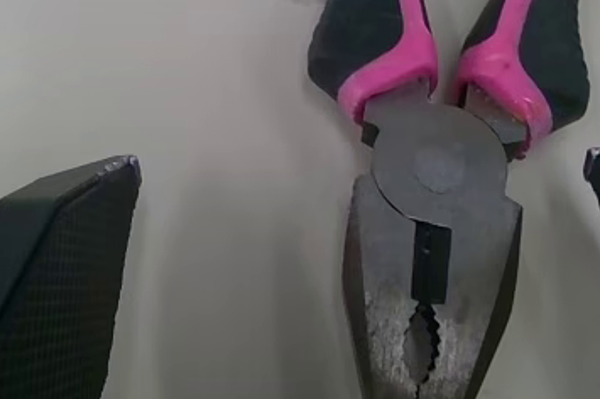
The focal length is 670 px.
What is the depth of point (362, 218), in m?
0.099
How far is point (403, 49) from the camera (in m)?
0.112
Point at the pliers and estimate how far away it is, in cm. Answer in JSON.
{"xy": [433, 242], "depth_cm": 9.6}
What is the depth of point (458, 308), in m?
0.091
